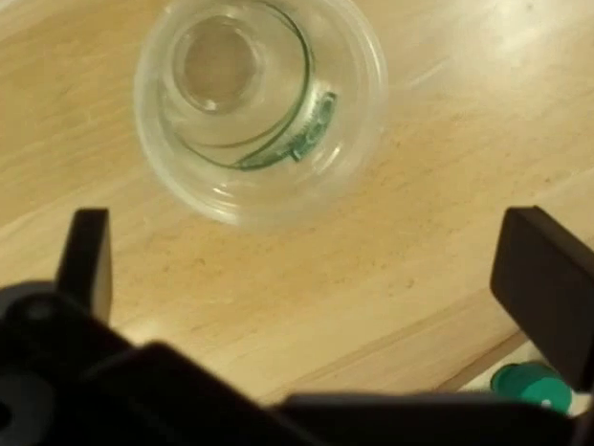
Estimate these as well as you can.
The point at 26,347 lies at roughly 9.9 cm from the camera.
The point at 3,11 appears at a camera distance of 33.7 cm.
The distance of the point at 77,135 from the point at 26,347 is about 28.3 cm.
The straight-line distance between the point at 249,12 and the point at 3,11 is 12.7 cm.
The point at 521,47 appears at a camera distance of 40.6 cm.
As for the point at 500,205 and the point at 249,12, the farther away is the point at 500,205.
As the crow flies, the point at 521,47 to the point at 18,240 is 29.7 cm.
